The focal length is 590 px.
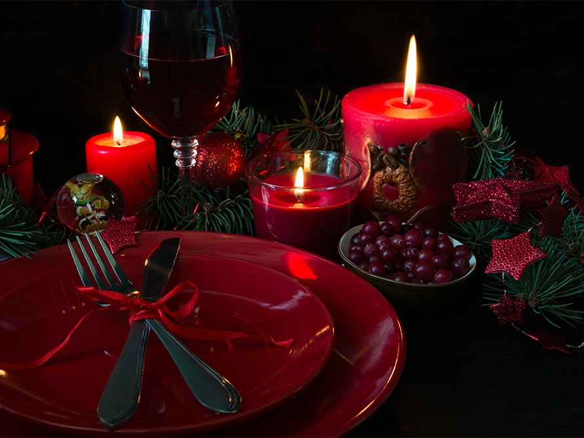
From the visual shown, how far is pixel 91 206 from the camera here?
0.56 meters

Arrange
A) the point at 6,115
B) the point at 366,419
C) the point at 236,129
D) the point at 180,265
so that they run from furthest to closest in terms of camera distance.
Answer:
1. the point at 236,129
2. the point at 6,115
3. the point at 180,265
4. the point at 366,419

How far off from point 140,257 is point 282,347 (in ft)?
0.52

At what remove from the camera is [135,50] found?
19.3 inches

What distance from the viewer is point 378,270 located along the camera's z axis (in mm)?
485

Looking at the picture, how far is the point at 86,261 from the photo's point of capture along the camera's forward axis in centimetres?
47

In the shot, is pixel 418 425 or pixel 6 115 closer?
pixel 418 425

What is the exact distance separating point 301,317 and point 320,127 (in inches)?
14.7

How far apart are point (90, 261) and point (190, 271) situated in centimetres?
8

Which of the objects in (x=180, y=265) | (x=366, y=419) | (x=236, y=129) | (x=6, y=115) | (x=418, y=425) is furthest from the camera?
(x=236, y=129)

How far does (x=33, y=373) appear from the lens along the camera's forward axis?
356mm

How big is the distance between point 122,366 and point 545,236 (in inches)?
14.2

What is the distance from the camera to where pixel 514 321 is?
0.48m

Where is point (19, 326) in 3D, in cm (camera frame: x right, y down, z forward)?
(-18, 7, 39)

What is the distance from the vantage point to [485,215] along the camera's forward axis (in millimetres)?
534

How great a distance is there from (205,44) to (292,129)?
27 cm

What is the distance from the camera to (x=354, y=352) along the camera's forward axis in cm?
37

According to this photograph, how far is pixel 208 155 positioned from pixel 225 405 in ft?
1.18

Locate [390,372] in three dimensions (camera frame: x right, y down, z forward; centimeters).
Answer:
(6, 9, 35)

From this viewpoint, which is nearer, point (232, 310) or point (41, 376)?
point (41, 376)

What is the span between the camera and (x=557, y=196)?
521 mm

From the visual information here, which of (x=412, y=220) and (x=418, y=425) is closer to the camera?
(x=418, y=425)

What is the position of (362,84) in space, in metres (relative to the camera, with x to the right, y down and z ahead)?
(0.10, -0.18, 0.81)
